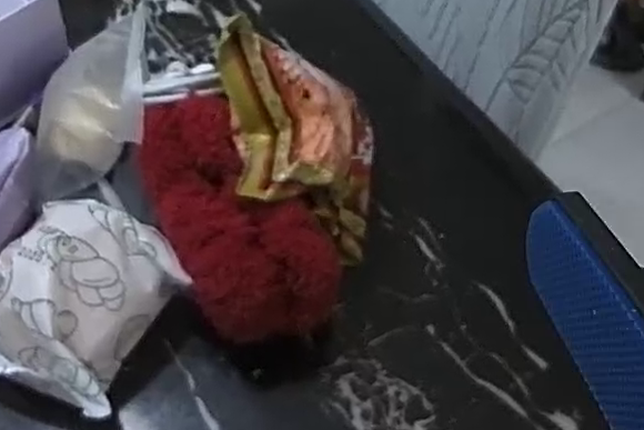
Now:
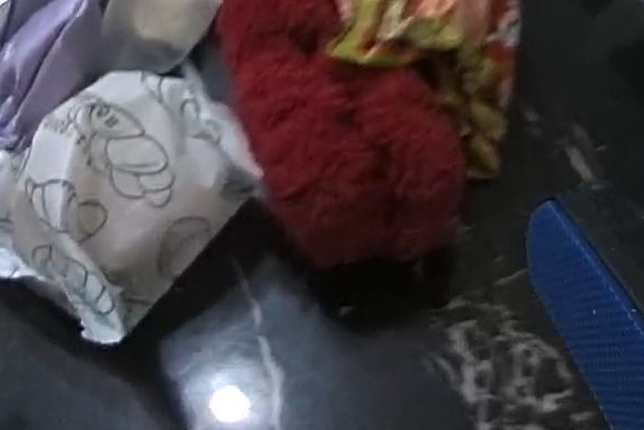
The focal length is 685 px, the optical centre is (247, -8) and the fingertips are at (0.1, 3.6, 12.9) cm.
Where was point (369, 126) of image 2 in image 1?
[271, 246]
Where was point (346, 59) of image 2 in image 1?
[251, 197]
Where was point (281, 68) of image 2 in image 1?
[198, 201]
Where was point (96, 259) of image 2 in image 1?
[77, 355]
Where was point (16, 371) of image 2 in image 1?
out of view
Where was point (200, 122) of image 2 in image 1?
[138, 243]
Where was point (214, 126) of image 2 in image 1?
[150, 246]
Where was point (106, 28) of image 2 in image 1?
[37, 156]
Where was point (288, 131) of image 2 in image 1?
[212, 253]
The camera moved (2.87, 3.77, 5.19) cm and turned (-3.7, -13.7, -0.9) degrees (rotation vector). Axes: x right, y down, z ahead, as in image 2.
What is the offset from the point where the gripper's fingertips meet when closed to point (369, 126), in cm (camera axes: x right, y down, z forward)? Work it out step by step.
Match in image 1: (271, 246)
Lens distortion: too large to triangulate
Depth ≈ 15.9 cm
Right of the camera = (x − centre x) × depth ÷ focal length = (369 − 247) × 15.9 ÷ 685 = 2.8 cm
Down from the camera = (y − centre y) × depth ÷ focal length = (126 − (-8)) × 15.9 ÷ 685 = 3.1 cm
Offset = (right, down, depth) − fingertips = (2.8, 3.1, 15.9) − (0.1, 3.6, 12.9) = (2.7, -0.5, 3.0) cm
Between the fingers? no
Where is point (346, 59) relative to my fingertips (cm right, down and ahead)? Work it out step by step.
Match in image 1: (251, 197)
Lens distortion: small
Without the rotation = (251, 197) rotated by (3.7, 13.7, 0.9) degrees = (414, 156)
Shift in y = 156 − 59 = 97 px
Pixels from centre = 156 − (-8) = 164 px
Depth = (focal length × move down − pixels from centre × move ahead) ÷ shift = (685 × 3.77 − 164 × 5.19) ÷ 97 = (2582.45 − 851.16) ÷ 97 = 1731.29 ÷ 97 = 17.8 cm
Right of the camera = (x − centre x) × depth ÷ focal length = (346 − 247) × 17.8 ÷ 685 = 2.6 cm
Down from the camera = (y − centre y) × depth ÷ focal length = (59 − (-8)) × 17.8 ÷ 685 = 1.7 cm
Offset = (right, down, depth) − fingertips = (2.6, 1.7, 17.8) − (0.1, 3.6, 12.9) = (2.5, -1.9, 4.9) cm
Between the fingers? no
